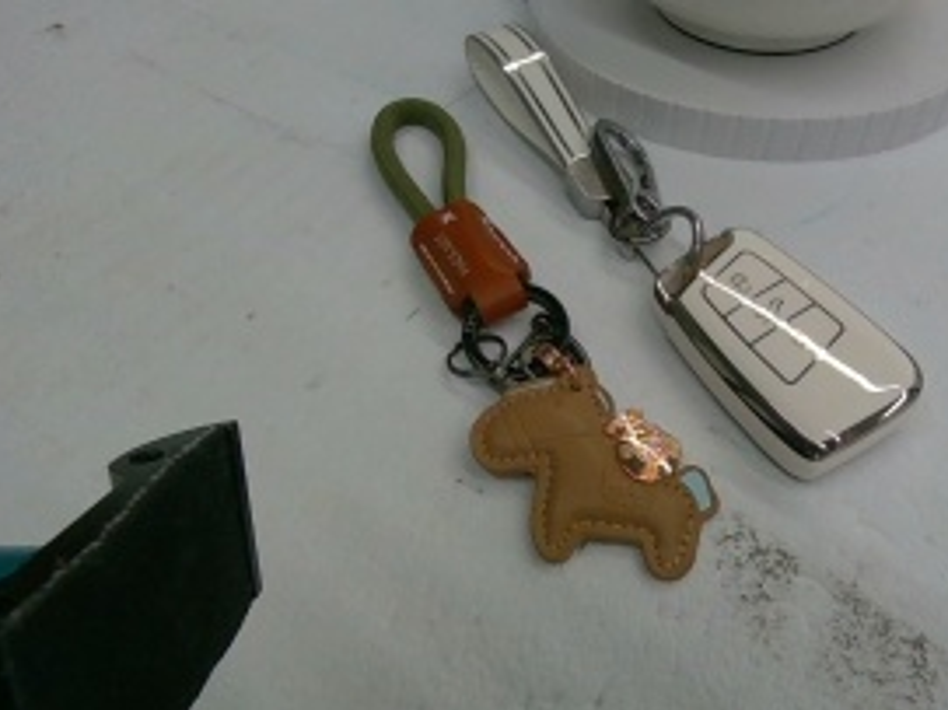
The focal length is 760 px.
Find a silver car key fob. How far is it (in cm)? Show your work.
Pixel: (813, 375)
Edge pixels: (698, 264), (873, 439)
Size in pixels = √((873 − 698)² + (439 − 264)²) = 247 px
Physical size ≈ 6.0 cm
Depth = focal length × physical size / size in pixels = 760 × 6.0 / 247 = 18.5 cm
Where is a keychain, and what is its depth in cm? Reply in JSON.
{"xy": [620, 494], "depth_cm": 16.3}
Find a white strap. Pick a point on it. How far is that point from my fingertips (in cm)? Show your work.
Where the fingertips would meet: at (591, 463), depth ≈ 11.2 cm
White strap: at (512, 71), depth ≈ 24.1 cm
Ahead = object depth − fingertip depth = 24.1 − 11.2 = 12.9 cm
Right of the fingertips ≈ -1.5 cm
Down from the fingertips ≈ -11.7 cm
Total distance = √(ahead² + right² + down²) = √(12.9² + (-1.5)² + (-11.7)²) = 17.5 cm
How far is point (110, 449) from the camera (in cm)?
18.1
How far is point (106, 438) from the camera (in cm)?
18.3
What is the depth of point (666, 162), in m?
0.239
